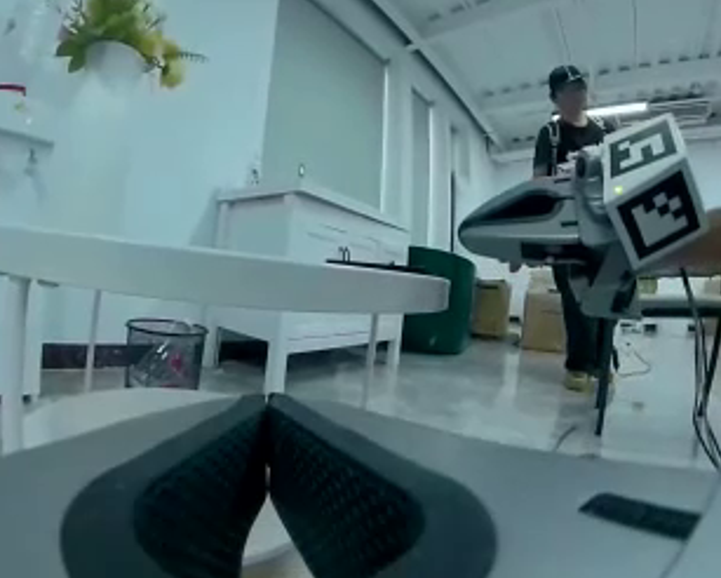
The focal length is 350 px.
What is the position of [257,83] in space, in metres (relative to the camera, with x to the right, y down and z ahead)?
(-0.507, -1.081, 1.615)

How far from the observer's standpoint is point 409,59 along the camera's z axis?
10.324 ft

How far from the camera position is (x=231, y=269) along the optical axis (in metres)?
0.164

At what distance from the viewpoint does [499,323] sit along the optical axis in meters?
3.273

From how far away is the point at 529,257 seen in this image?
0.304m

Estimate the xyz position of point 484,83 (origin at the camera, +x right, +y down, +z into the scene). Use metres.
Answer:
(1.645, -2.421, 3.981)

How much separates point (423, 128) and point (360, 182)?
1.560 meters

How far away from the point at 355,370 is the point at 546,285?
2144 millimetres

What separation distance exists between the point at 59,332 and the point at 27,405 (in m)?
0.383

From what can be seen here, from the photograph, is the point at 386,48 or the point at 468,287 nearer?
the point at 468,287

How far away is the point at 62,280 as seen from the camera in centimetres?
13.5

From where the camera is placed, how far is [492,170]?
507.2 cm

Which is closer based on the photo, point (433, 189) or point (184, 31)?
point (184, 31)

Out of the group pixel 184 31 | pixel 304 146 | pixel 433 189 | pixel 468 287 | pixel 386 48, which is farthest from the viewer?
pixel 433 189

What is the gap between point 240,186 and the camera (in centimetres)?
159.7

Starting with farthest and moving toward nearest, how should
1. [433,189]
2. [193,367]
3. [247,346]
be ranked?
[433,189], [247,346], [193,367]

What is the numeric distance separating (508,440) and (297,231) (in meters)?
0.981

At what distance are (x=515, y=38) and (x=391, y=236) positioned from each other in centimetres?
289.2

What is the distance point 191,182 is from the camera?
136.9 centimetres

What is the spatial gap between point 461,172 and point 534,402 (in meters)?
3.572

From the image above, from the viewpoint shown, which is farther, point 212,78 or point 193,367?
point 212,78

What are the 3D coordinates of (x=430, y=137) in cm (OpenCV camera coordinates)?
(85.9, -168.3, 390.1)

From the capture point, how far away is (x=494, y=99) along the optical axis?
420.8 centimetres
